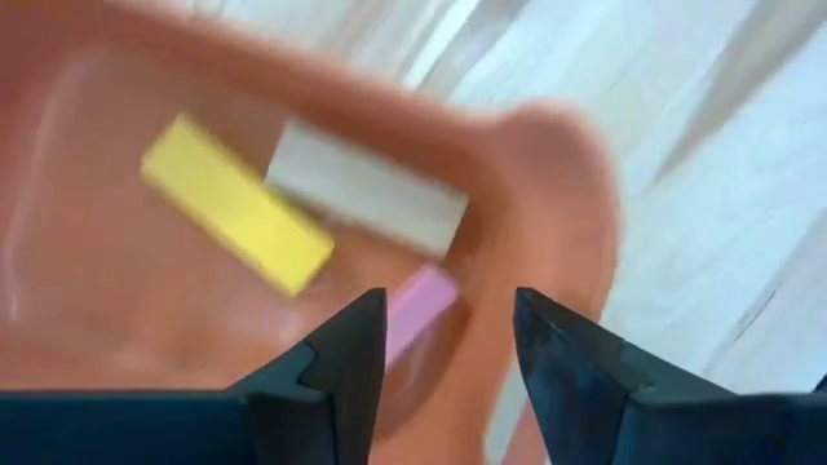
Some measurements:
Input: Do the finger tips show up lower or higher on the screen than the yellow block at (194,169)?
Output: Lower
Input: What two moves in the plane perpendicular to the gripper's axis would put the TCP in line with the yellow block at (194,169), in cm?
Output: Left 9.2 cm, up 2.6 cm
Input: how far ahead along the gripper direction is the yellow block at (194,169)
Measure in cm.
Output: 5.6 cm
